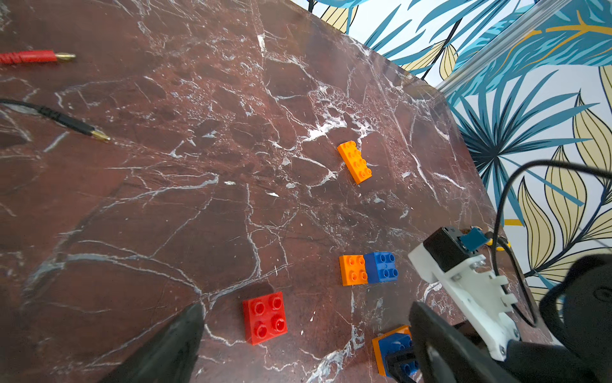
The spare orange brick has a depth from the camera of 0.34 m.
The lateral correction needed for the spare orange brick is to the right.
